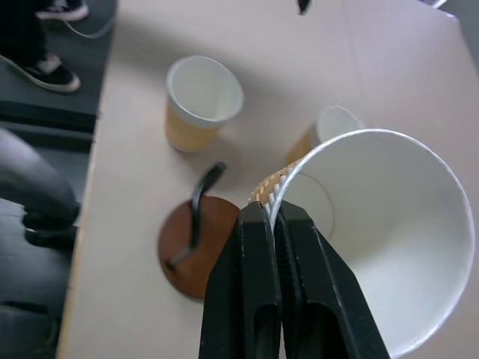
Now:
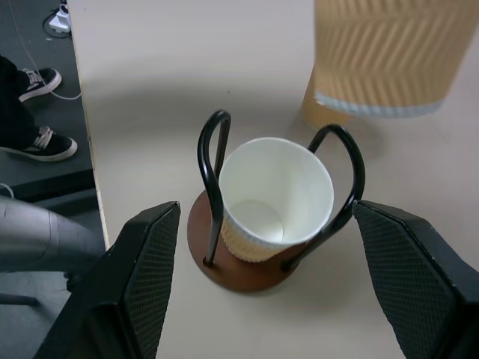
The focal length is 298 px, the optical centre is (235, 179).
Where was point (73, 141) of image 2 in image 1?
[76, 78]
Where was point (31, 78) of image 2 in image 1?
[57, 1]
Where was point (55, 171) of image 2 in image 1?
[47, 100]
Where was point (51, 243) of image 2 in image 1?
[24, 180]
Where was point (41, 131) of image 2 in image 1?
[47, 56]
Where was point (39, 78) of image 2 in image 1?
[65, 4]
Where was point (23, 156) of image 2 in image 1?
[21, 73]
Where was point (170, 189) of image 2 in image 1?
[154, 186]
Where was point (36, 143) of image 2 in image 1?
[37, 65]
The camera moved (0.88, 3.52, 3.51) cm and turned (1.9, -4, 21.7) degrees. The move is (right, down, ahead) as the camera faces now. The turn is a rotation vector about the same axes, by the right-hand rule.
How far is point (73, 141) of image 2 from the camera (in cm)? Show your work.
In image 1: (76, 78)
Lens distortion: small
With the camera's turn undone = (76, 78) rotated by (-1.9, 4, -21.7) degrees = (80, 151)
Shift in y = 151 - 141 = 10 px
Pixels from centre = 151 - 179 = -28 px
Depth = (focal length · move down - pixels from centre · move ahead) / shift = (298 · 3.52 - (-28) · 3.51) / 10 = (1048.96 - (-98.28)) / 10 = 1147.24 / 10 = 114.7 cm
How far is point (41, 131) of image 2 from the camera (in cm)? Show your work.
In image 1: (47, 56)
Lens distortion: small
With the camera's turn undone = (47, 56) rotated by (-1.9, 4, -21.7) degrees = (48, 142)
Shift in y = 142 - 131 = 11 px
Pixels from centre = 142 - 179 = -37 px
Depth = (focal length · move down - pixels from centre · move ahead) / shift = (298 · 3.52 - (-37) · 3.51) / 11 = (1048.96 - (-129.87)) / 11 = 1178.83 / 11 = 107.2 cm
